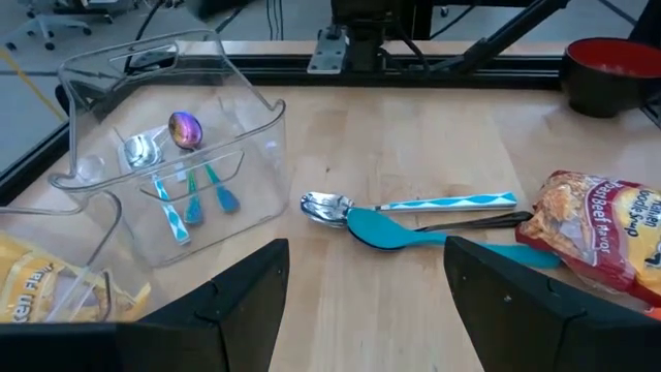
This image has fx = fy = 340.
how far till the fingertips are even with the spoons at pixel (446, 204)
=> 189 mm.
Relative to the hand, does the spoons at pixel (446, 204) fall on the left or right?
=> Right.
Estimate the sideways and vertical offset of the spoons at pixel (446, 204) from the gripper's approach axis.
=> Right by 94 mm and down by 63 mm.
